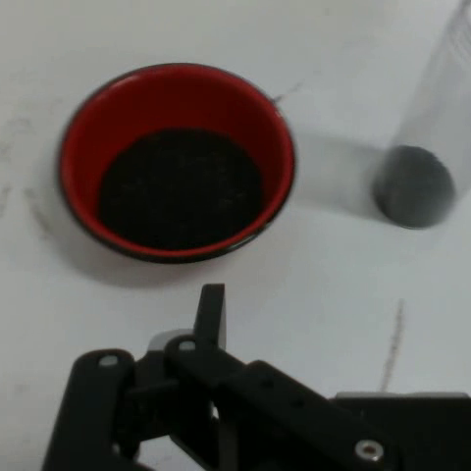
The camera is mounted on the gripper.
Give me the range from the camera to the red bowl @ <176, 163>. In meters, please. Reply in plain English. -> The distance from the camera to the red bowl @ <176, 163> is 0.419 meters.
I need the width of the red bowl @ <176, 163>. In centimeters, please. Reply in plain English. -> From the image, the width of the red bowl @ <176, 163> is estimated at 15.0 centimeters.
